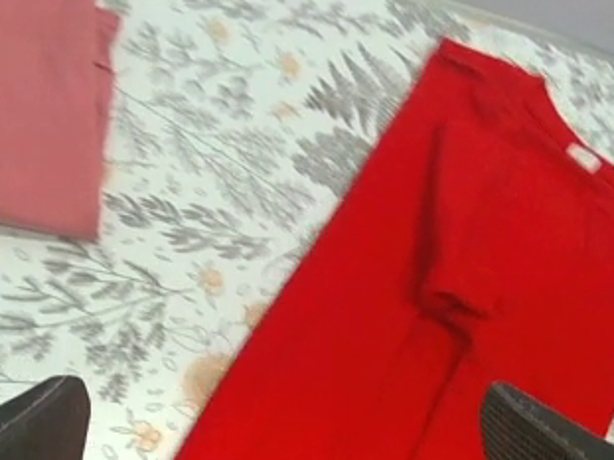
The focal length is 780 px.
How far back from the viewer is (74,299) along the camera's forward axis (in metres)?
0.444

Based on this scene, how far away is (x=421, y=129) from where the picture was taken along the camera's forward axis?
0.609 metres

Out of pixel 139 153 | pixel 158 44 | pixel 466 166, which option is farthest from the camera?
pixel 466 166

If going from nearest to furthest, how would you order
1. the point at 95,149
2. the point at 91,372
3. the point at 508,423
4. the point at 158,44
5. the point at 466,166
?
the point at 508,423 → the point at 91,372 → the point at 95,149 → the point at 158,44 → the point at 466,166

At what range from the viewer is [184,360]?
45.3 centimetres

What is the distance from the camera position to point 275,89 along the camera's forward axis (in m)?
0.578

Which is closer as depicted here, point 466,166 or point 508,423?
point 508,423

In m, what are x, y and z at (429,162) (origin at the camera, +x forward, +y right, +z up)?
(0.595, 0.092, 0.050)

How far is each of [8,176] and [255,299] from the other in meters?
0.164

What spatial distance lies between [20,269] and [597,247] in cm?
43.5

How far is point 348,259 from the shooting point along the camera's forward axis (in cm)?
52.7

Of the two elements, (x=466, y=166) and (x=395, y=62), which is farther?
(x=395, y=62)

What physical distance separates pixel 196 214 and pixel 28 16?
0.531 ft

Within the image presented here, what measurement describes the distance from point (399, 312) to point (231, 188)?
0.140 metres

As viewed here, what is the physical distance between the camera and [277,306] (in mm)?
490

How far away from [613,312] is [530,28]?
28.5 centimetres

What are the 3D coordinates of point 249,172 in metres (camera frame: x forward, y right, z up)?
(0.534, -0.039, 0.038)

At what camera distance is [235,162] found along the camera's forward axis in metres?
0.534

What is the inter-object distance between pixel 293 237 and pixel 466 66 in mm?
241

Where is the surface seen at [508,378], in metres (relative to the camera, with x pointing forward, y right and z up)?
(0.529, 0.138, -0.102)

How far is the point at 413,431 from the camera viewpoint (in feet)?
1.589

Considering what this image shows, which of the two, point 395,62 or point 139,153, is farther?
point 395,62

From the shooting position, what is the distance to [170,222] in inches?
19.41
